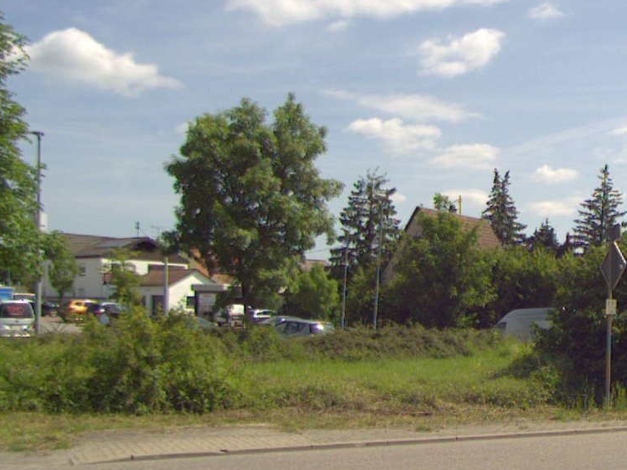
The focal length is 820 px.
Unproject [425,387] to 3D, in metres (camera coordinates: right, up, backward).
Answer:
(2.39, -3.13, -17.27)

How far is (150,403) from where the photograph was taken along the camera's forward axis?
14.8 m

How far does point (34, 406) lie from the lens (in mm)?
14144

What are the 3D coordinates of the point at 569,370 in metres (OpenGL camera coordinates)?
(6.37, -3.23, -19.62)

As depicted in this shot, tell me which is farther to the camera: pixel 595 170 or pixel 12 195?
pixel 595 170

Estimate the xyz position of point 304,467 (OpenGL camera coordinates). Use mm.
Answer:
(-94, -2255, -8287)

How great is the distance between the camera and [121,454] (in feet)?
29.8

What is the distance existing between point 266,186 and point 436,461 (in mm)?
17700

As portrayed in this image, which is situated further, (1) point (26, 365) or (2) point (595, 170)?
(2) point (595, 170)

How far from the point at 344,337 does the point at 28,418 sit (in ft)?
50.7

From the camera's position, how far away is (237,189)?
2560 cm

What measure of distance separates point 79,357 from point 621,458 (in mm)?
9782

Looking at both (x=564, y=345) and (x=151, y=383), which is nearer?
(x=151, y=383)

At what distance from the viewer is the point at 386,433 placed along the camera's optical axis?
10.2 m

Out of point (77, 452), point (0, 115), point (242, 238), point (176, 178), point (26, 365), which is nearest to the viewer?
point (77, 452)

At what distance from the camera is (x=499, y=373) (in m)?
19.7

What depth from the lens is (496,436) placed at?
33.8 feet

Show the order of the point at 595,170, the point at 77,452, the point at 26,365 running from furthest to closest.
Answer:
the point at 595,170 → the point at 26,365 → the point at 77,452

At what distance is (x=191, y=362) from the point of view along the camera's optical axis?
620 inches

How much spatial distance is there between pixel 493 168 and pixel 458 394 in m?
55.8

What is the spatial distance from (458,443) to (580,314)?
38.3 ft

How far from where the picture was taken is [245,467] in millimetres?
8258

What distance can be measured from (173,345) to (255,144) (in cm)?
1132
